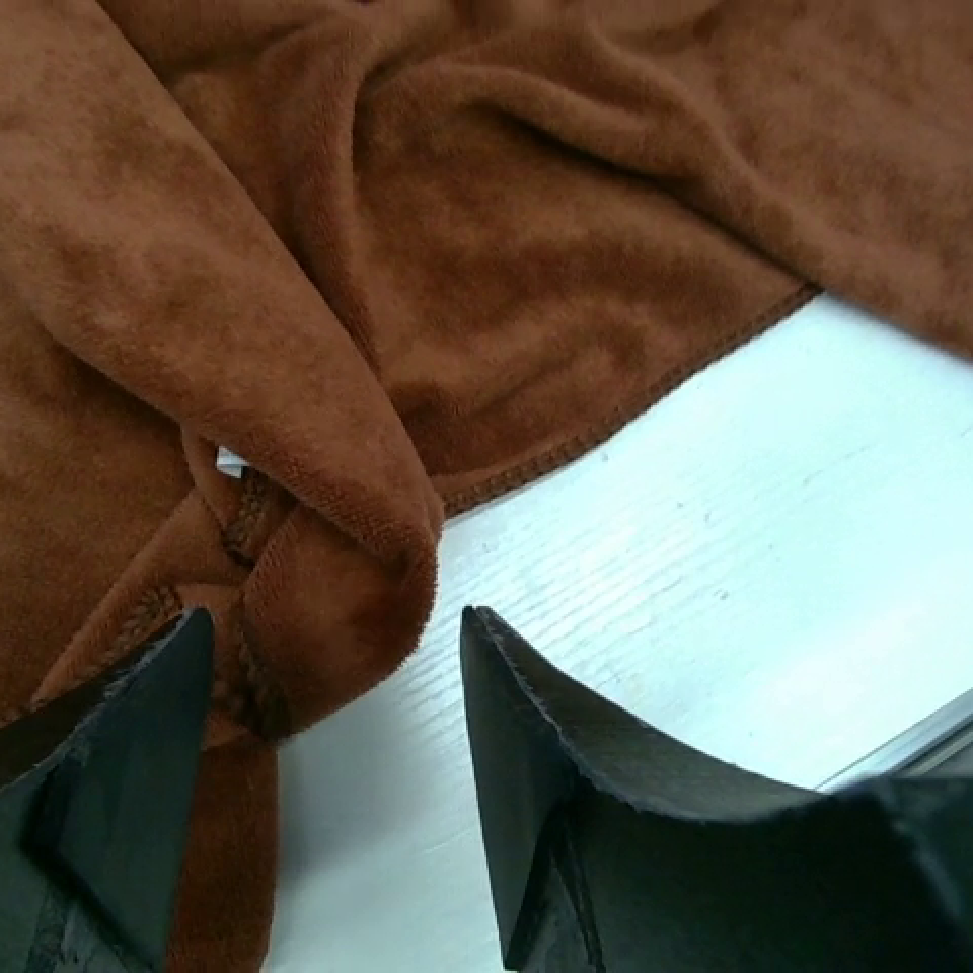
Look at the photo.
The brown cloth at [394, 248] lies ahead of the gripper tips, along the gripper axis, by one hundred three millimetres.
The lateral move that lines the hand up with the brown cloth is twelve millimetres to the right.
